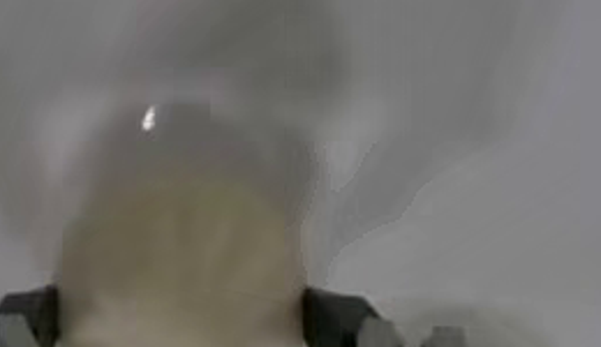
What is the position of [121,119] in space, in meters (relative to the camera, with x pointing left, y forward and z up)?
(0.057, 0.234, 0.017)

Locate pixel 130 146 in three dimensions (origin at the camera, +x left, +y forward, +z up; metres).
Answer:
(0.055, 0.238, 0.008)

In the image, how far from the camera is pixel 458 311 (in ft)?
0.888

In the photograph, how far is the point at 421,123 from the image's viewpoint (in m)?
0.255

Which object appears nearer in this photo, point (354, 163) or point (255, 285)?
point (255, 285)

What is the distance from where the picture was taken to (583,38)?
10.12 inches

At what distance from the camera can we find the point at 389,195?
25.8 centimetres

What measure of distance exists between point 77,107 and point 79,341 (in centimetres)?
7.0

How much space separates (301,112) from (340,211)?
3.6 cm

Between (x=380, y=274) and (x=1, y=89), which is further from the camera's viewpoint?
(x=380, y=274)

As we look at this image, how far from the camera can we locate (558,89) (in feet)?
0.853

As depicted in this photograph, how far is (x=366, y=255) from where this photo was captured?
262 mm

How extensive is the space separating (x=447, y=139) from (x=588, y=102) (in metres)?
0.046

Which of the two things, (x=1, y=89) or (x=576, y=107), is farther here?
(x=576, y=107)

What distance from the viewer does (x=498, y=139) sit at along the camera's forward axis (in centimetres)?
26.1

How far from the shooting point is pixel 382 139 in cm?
25.4

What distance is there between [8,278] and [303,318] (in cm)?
9.5

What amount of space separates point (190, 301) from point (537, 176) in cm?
12.2

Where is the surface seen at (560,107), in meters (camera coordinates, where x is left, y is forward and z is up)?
(-0.081, 0.262, 0.022)

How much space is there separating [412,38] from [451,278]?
8.1 cm

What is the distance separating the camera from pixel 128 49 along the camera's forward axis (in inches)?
8.92
